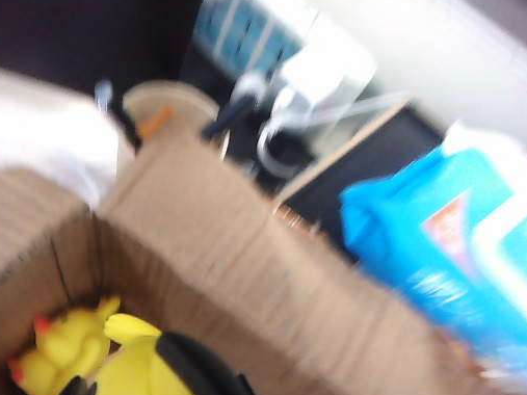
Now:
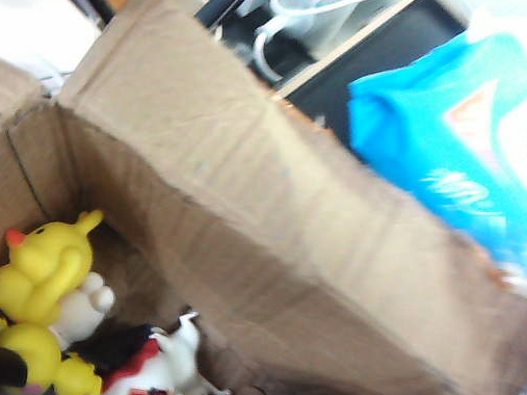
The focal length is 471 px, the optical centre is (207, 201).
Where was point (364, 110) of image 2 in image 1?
[354, 214]
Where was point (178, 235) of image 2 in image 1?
[191, 326]
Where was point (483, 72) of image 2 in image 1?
[457, 184]
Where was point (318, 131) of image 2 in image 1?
[312, 240]
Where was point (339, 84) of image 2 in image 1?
[332, 188]
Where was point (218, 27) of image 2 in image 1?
[226, 132]
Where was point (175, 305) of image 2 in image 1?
hidden
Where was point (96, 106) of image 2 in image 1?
[126, 218]
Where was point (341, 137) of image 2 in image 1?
[335, 236]
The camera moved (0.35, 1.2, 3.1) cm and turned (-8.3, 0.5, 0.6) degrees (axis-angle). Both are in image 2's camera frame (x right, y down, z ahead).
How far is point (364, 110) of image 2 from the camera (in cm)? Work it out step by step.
In image 1: (354, 214)
Lens distortion: small
Without the rotation = (354, 214) rotated by (8.3, -0.5, -0.6) degrees = (350, 144)
Parallax in y = 144 - 110 = 34 px
Pixels from centre = 144 - 201 = -57 px
Depth = (focal length × move down - pixels from centre × move ahead) / parallax = (471 × 1.2 - (-57) × 3.1) / 34 = (565.2 - (-176.7)) / 34 = 741.9 / 34 = 21.8 cm
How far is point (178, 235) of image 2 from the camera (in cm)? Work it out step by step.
In image 1: (191, 326)
Lens distortion: small
Without the rotation = (191, 326) rotated by (8.3, -0.5, -0.6) degrees = (188, 255)
Parallax in y = 255 - 235 = 20 px
Pixels from centre = 255 - 201 = 54 px
Depth = (focal length × move down - pixels from centre × move ahead) / parallax = (471 × 1.2 - 54 × 3.1) / 20 = (565.2 - 167.4) / 20 = 397.8 / 20 = 19.9 cm
